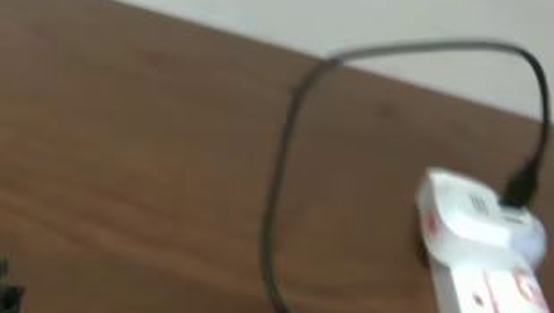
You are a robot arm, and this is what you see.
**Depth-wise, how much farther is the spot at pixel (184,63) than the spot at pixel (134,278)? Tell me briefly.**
About 22cm.

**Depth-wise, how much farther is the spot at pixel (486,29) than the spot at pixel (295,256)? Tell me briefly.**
About 22cm.

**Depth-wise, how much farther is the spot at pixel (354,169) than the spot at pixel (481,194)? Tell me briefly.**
About 9cm.

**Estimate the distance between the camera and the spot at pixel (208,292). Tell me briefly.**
Somewhere near 33cm.

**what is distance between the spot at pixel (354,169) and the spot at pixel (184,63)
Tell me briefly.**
About 19cm apart.

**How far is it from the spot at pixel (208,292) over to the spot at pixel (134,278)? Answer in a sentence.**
It's about 4cm.

